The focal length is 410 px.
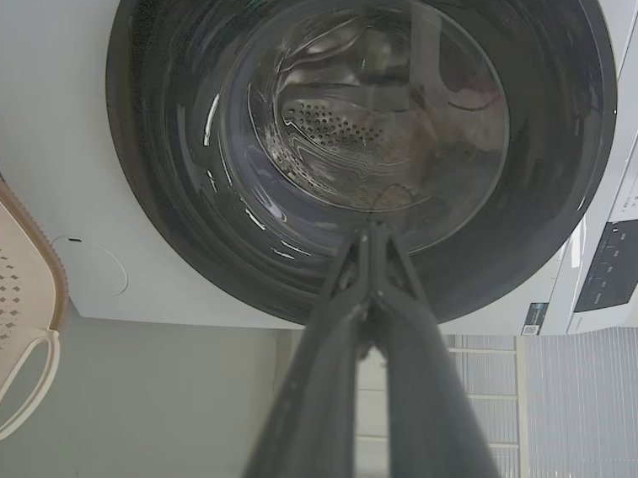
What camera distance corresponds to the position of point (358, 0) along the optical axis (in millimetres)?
372

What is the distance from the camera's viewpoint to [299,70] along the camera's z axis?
1.482 ft

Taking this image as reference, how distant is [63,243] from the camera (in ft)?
1.99

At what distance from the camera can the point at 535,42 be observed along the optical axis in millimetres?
326

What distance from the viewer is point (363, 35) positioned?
0.41m

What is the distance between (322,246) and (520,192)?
247 mm

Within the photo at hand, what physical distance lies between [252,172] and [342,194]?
0.12 m

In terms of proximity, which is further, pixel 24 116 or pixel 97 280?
pixel 97 280

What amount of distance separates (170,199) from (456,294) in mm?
343

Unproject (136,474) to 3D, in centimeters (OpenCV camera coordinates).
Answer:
(-36.1, 47.0, 91.0)

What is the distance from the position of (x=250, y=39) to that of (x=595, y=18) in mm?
312

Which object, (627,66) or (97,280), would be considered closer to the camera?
(627,66)

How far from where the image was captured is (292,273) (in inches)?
20.69

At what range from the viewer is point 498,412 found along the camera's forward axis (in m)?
1.76

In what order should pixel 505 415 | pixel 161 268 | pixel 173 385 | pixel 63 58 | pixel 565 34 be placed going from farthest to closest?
pixel 505 415 > pixel 173 385 > pixel 161 268 > pixel 63 58 > pixel 565 34

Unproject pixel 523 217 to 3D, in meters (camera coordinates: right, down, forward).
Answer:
(0.218, -0.023, 0.422)

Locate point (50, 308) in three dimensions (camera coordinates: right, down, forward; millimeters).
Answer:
(-290, 74, 497)

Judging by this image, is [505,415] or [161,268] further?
[505,415]

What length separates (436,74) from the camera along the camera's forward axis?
1.341 ft

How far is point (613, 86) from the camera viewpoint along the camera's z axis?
32.6 cm

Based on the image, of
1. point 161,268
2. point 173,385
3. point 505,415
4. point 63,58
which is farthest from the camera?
point 505,415

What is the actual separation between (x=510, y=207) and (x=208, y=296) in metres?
0.43

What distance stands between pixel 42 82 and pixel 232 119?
19.5cm
